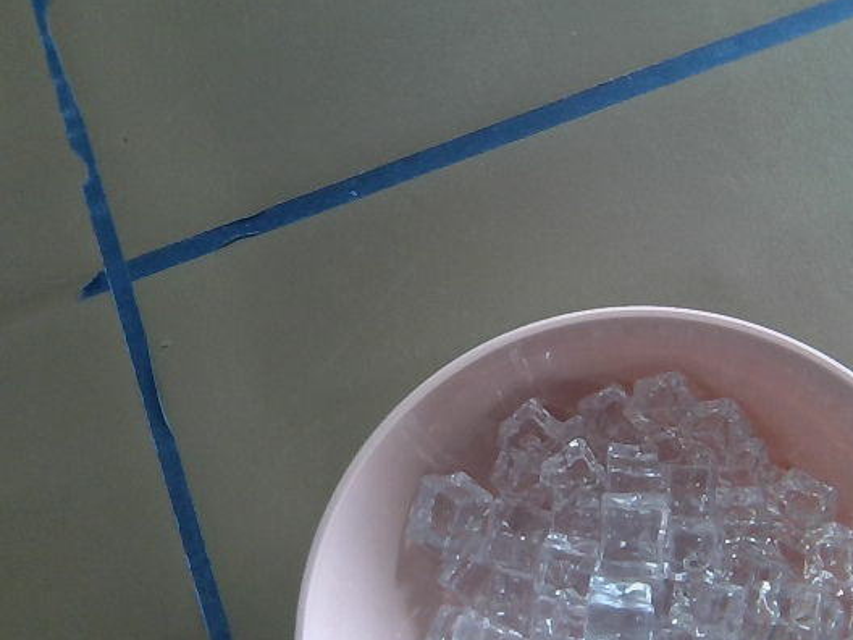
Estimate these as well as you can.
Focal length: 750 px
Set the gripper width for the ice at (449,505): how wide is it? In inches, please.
It's about 1.1 inches across.
